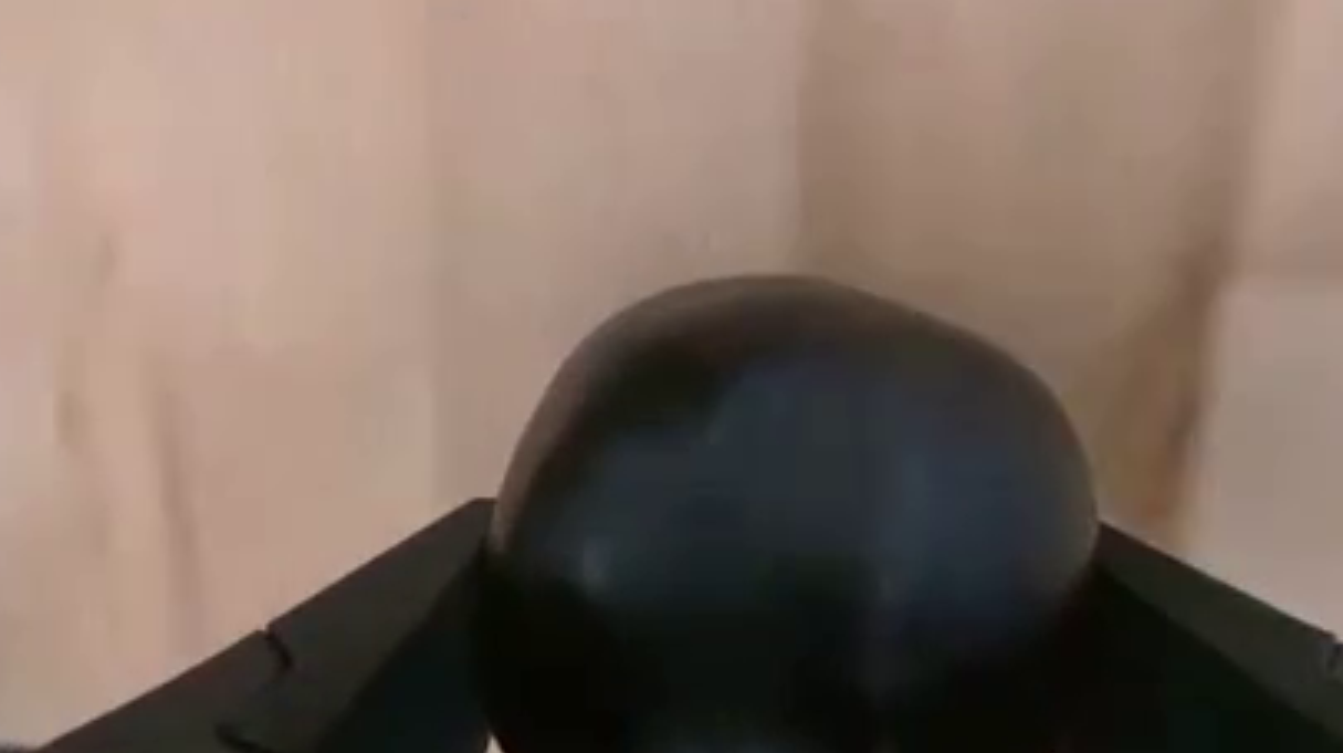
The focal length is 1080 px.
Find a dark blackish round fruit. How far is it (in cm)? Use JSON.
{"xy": [797, 529], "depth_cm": 7.9}
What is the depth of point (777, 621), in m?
0.079
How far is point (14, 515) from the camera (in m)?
0.166
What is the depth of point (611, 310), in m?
0.130
